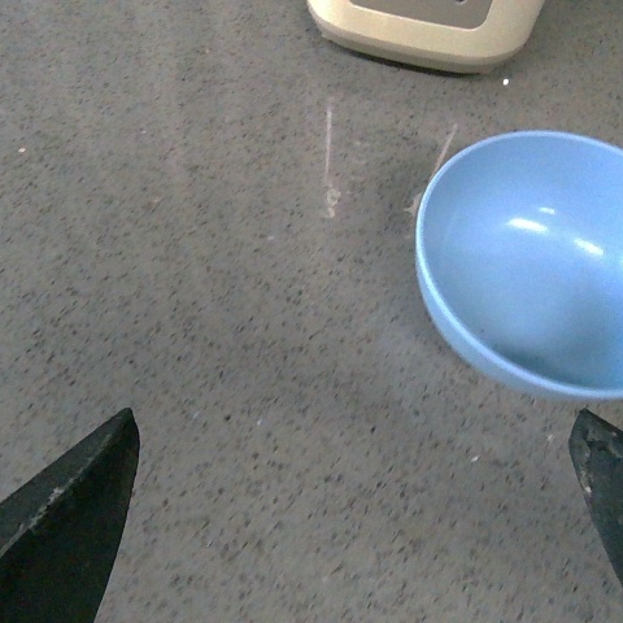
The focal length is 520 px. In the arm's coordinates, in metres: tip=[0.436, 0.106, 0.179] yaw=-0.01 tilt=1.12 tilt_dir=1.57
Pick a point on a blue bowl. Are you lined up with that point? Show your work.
Blue bowl: at (567, 260)
Where the gripper would land, going straight down: (314, 554)
Offset right in the image ≈ 0.136 m
Offset up in the image ≈ 0.144 m
Image right, in the arm's axes = (cos(yaw), sin(yaw)) = (cos(-0.01), sin(-0.01)) = (1.000, -0.010)
Image up, in the arm's axes = (-sin(yaw), cos(yaw)) = (0.010, 1.000)
Move = offset right × image right + offset up × image up = 0.136 × (1.000, -0.010) + 0.144 × (0.010, 1.000) = (0.137, 0.143) m
Goal = tip + move = (0.436, 0.106) + (0.137, 0.143) = (0.573, 0.249) m
Distance to move = √(0.137² + 0.143²) = 0.198 m
Lined up (within 0.02 m)? 0.198 ≥ 0.02, so no
